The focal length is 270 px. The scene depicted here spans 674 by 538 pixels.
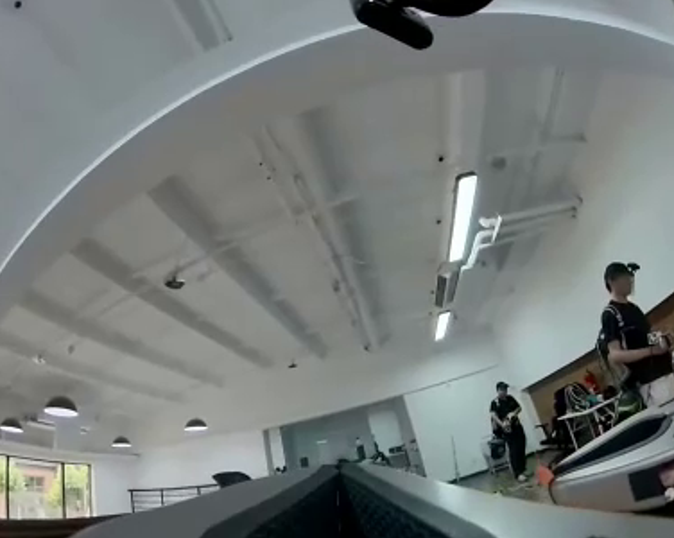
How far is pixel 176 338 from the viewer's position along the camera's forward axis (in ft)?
14.259

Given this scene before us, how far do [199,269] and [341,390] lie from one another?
3714 millimetres

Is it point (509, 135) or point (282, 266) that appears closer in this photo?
point (509, 135)

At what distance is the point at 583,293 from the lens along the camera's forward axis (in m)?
2.740

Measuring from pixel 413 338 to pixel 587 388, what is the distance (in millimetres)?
3470

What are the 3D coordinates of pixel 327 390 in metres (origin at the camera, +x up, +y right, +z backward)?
(-2.528, -0.213, -5.299)

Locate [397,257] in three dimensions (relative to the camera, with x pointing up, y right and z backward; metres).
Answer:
(0.174, 0.818, -3.733)

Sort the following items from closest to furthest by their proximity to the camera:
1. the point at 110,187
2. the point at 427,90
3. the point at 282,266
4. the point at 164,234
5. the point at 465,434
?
the point at 110,187 → the point at 427,90 → the point at 164,234 → the point at 282,266 → the point at 465,434

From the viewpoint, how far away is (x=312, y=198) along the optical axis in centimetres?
267.4

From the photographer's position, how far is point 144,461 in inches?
174.36

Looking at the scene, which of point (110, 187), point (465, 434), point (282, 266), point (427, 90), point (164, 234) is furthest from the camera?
point (465, 434)

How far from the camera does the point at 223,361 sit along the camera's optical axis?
534.0 cm

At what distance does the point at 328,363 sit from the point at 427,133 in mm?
4723

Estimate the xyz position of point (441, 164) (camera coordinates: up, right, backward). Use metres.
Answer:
(1.101, 1.048, -2.708)

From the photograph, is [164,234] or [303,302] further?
[303,302]

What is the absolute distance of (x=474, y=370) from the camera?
5014 mm

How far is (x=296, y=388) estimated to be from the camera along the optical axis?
5.408 meters

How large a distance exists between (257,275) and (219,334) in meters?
1.671

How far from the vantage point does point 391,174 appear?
275.4 centimetres

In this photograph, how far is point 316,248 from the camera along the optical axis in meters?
3.436

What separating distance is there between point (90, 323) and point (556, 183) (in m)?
6.803

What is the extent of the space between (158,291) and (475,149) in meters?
4.188
